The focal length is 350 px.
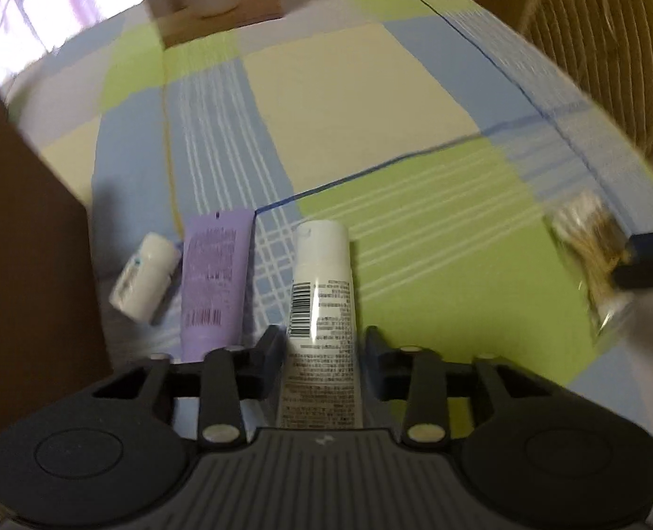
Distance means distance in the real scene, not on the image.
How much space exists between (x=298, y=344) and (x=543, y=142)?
0.24 meters

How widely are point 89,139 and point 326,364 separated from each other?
28.2 centimetres

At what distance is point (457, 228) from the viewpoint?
19.7 cm

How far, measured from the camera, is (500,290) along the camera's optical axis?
0.18 meters

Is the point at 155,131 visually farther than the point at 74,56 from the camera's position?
No

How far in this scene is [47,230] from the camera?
15.2cm

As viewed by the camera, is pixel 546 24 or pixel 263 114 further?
pixel 546 24

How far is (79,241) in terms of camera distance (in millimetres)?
190

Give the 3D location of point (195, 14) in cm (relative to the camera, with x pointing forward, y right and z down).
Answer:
(26.7, -13.2, -24.9)

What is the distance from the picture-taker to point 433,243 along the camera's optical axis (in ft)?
0.64

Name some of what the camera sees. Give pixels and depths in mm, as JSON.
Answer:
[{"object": "swab pack", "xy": [590, 254], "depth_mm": 163}, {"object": "small white bottle", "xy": [145, 275], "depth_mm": 171}, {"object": "purple tube", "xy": [216, 277], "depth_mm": 172}, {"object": "checked tablecloth", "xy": [331, 89], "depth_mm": 248}, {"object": "brown box wall", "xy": [26, 254], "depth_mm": 124}, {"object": "white tube", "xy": [324, 306], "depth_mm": 144}]

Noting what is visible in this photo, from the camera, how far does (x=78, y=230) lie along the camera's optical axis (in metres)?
0.19

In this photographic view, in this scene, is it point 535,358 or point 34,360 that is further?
point 535,358

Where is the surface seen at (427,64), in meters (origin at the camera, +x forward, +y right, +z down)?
(0.260, 0.089, -0.174)

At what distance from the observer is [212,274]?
17.4cm

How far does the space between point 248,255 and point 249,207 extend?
0.03 meters

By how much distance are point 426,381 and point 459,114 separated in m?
0.22

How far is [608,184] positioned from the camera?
20.5cm
